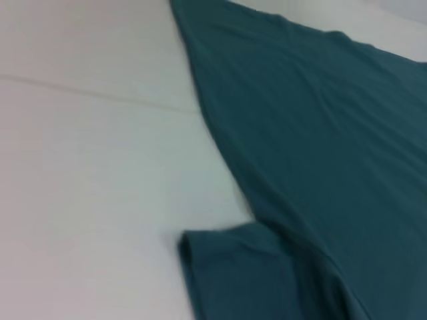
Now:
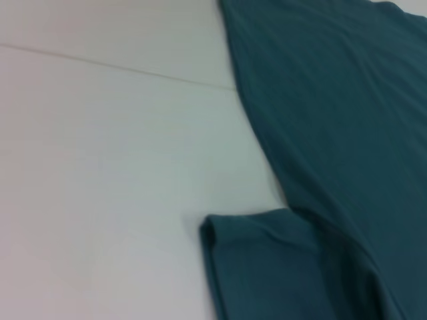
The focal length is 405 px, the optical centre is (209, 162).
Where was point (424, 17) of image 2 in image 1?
[371, 45]
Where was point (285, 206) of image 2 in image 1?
[252, 219]
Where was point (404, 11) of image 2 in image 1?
[352, 40]
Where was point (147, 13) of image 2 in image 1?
[113, 43]
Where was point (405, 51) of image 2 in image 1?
[353, 76]
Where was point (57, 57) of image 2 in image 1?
[28, 86]
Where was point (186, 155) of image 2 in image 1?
[158, 176]
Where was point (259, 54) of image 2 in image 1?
[222, 80]
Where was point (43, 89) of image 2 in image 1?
[15, 117]
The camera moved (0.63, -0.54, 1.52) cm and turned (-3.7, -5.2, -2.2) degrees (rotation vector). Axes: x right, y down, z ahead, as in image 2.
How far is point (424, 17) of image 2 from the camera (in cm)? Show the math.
In image 1: (371, 45)
Lens distortion: small
Corrected for the turn = (371, 45) rotated by (3.7, 5.2, 2.2) degrees = (425, 18)
Shift in x = 425 − 424 = 1 px, too small to triangulate
Depth by eye ≈ 65.8 cm
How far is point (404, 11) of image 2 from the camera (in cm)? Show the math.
In image 1: (352, 40)
Lens distortion: small
Corrected for the turn = (352, 40) rotated by (3.7, 5.2, 2.2) degrees = (404, 12)
Shift in y = 12 − 11 = 1 px, too small to triangulate
Depth by eye ≈ 65.4 cm
